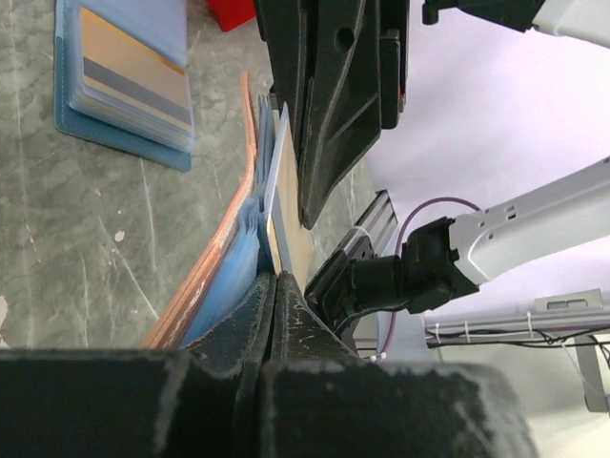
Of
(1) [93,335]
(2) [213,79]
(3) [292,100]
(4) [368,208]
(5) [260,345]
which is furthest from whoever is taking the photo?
(4) [368,208]

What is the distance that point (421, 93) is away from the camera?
685mm

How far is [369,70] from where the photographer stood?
0.202 m

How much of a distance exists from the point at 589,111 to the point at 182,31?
0.589m

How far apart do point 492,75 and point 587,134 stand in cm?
16.5

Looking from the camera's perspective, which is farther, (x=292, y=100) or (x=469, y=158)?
(x=469, y=158)

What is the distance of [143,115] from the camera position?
26.2cm

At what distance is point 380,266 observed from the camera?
0.491 metres

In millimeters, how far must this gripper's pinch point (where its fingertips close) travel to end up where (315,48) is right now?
103

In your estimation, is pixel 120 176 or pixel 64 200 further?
pixel 120 176

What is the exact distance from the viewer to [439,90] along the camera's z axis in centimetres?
67.3

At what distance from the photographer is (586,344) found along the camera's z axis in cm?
72.2

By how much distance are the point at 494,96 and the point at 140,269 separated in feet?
1.985

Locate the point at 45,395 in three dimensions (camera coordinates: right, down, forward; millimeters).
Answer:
(-20, 13, 31)

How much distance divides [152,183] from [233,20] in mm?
201

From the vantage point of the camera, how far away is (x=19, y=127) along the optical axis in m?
0.208

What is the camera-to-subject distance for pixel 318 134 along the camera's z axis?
0.588 feet

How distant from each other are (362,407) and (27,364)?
1.08 inches

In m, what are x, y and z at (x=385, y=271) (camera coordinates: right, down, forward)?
(0.094, 0.050, 0.484)

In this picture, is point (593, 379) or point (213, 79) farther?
point (593, 379)

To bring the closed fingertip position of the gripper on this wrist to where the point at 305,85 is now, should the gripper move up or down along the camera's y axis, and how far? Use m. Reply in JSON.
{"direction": "up", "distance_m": 0.081}

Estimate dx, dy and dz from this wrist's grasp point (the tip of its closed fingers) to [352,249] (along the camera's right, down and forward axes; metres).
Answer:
(0.072, 0.009, 0.409)

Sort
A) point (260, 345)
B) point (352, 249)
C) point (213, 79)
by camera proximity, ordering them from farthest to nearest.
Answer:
point (352, 249)
point (213, 79)
point (260, 345)

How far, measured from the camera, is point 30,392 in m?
0.031

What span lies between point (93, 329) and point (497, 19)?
0.291m

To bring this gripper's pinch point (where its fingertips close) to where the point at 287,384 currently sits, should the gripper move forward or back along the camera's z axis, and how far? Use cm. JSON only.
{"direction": "back", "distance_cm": 11.6}

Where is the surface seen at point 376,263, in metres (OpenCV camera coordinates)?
(0.085, 0.042, 0.500)
